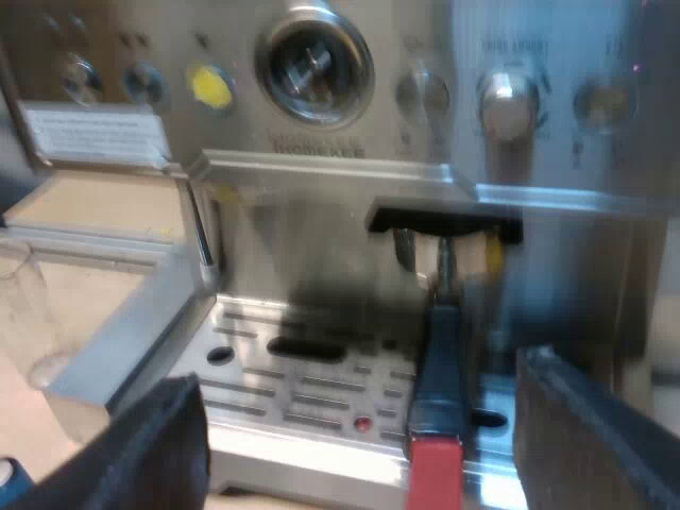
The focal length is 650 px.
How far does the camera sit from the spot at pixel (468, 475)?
~34.8 centimetres

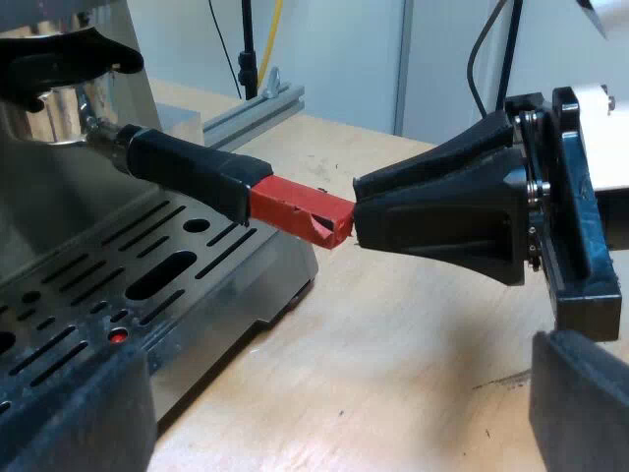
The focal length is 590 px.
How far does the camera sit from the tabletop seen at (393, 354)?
~39.8 centimetres

